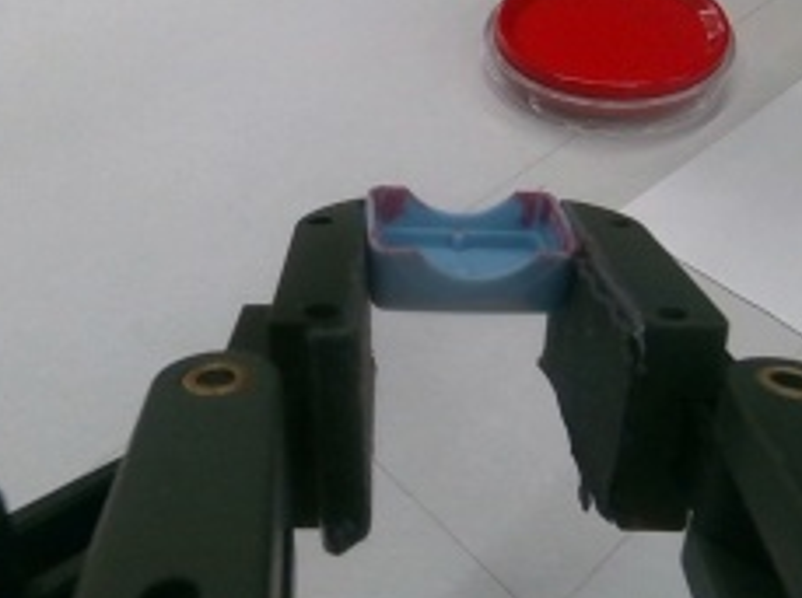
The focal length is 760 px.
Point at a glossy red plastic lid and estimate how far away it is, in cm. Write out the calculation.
Location: (607, 33)
Edge pixels: (492, 33), (730, 33)
Size in the image = 730 − 492 = 238 px
Actual size ≈ 7.6 cm
Depth = focal length × actual size / size in the image = 760 × 7.6 / 238 = 24.3 cm
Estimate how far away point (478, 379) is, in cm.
18.2
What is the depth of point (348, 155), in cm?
23.5
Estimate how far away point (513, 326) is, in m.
0.192
